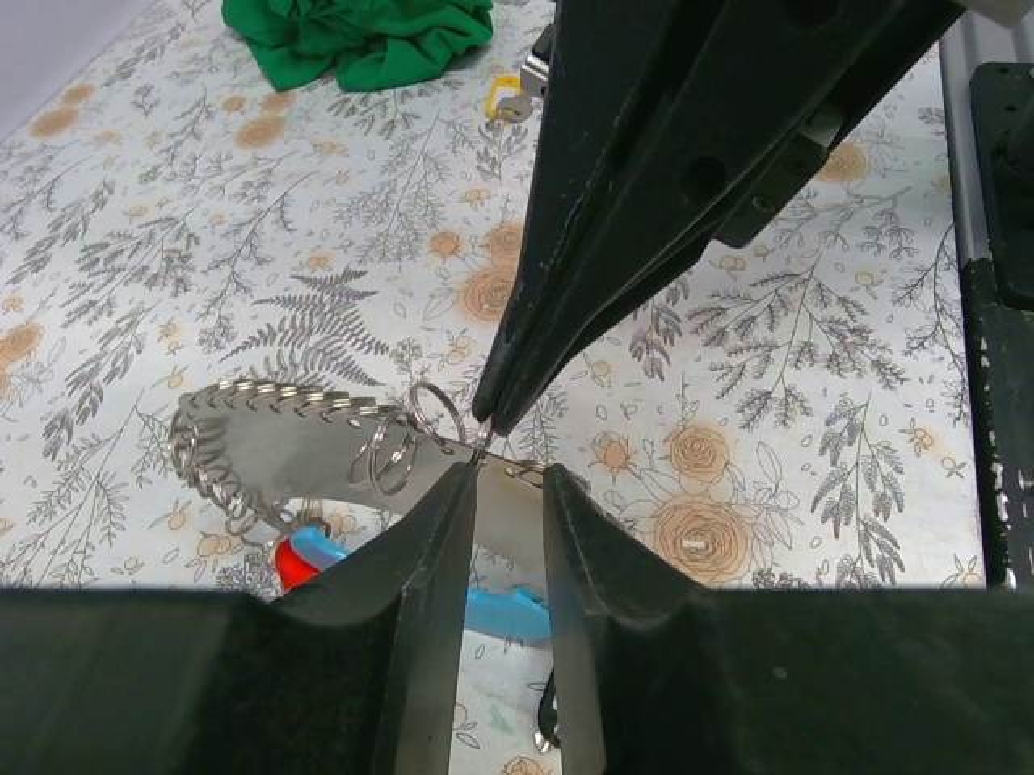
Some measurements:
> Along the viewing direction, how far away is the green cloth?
49.6 cm
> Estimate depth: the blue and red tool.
23.4 cm
